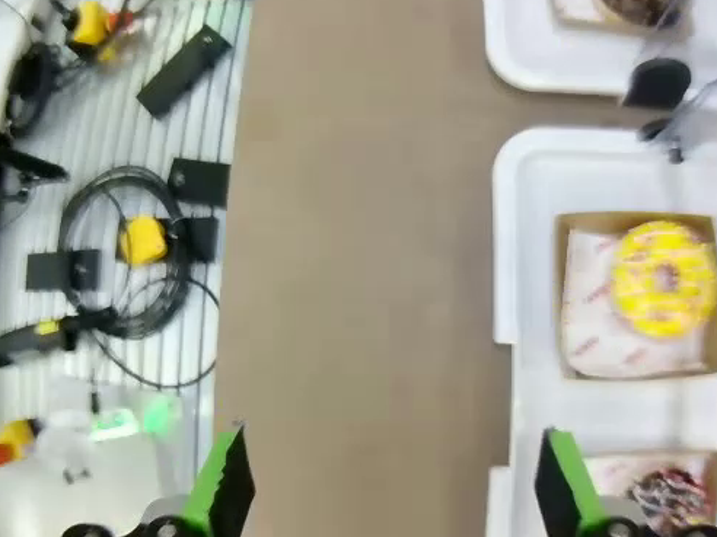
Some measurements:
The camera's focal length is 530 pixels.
Operator: Distance of the point at (487, 160) from the lens (centimeters)? Tell me briefly.
Robot: Approximately 44.7 cm.
Operator: Give me the depth of the point at (417, 213). Answer in centimeters. Tell me briefly.
Robot: Around 45.4 cm.
Operator: how far is the point at (487, 160) from the point at (417, 213) in real life
Answer in centimeters. Tell me briefly.
Robot: approx 7.7 cm
Operator: Are the camera and the point at (54, 524) separated by more than 20 cm?
Robot: yes
Operator: Given 19 cm, is the point at (569, 530) nearer the camera than that?
Robot: yes
Operator: Measure how much further back the point at (185, 5) is relative to the point at (298, 216). Answer in centimeters. Tell me briefly.
Robot: Roughly 23.7 cm farther from the camera.
Operator: I want to know how far the point at (494, 181) is from the camera. Answer in centimeters. Tell me briefly.
Robot: Close to 41.6 cm.
